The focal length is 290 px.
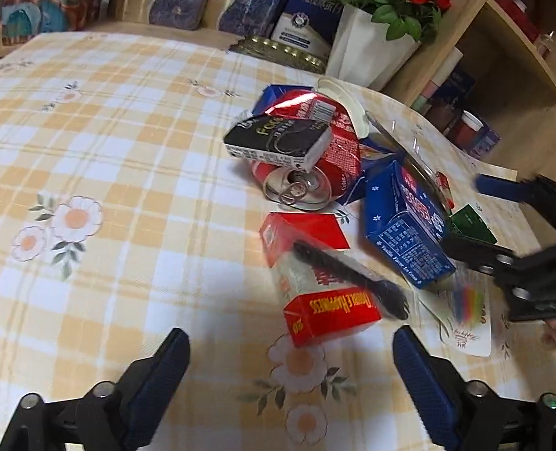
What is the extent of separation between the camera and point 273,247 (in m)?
0.193

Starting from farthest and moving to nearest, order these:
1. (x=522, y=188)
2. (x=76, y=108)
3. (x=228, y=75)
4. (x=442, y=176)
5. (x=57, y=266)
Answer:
1. (x=442, y=176)
2. (x=228, y=75)
3. (x=76, y=108)
4. (x=522, y=188)
5. (x=57, y=266)

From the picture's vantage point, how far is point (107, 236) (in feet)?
0.546

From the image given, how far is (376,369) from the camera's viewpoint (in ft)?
0.578

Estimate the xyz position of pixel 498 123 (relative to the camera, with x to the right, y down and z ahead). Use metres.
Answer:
(0.683, -0.340, 0.689)

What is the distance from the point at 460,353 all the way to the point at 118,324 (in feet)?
0.900

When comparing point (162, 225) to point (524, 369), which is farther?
point (524, 369)

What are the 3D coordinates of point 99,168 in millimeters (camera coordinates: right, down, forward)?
(-139, -47, 196)

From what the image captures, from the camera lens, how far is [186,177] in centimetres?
22.2

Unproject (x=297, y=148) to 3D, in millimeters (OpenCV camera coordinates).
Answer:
(12, -49, 182)

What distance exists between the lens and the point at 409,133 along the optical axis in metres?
0.500

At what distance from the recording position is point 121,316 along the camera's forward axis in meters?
0.141

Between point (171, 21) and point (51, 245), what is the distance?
62.5 centimetres

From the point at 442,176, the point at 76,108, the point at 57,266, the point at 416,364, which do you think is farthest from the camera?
the point at 442,176

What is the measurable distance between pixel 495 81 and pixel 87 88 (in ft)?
3.558

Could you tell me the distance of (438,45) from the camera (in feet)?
1.457

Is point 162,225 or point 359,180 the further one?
point 359,180

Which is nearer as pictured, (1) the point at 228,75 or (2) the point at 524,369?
(2) the point at 524,369

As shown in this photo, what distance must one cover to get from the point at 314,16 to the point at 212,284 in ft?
2.446

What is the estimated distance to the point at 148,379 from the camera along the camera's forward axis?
0.242ft

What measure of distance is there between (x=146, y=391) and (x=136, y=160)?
0.192 metres

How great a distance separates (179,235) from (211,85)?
23.6cm

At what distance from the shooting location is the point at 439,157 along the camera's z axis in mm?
494
